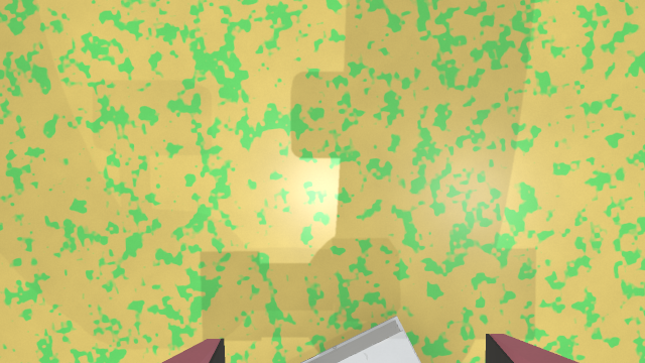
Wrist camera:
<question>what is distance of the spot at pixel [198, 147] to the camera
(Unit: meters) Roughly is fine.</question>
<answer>The depth is 0.23m.</answer>
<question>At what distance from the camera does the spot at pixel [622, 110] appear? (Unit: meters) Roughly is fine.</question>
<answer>About 0.22m from the camera.</answer>
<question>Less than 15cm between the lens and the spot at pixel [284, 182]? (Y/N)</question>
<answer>N</answer>
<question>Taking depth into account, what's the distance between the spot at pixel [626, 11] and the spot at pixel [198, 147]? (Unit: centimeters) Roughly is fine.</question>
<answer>That's roughly 25cm.</answer>
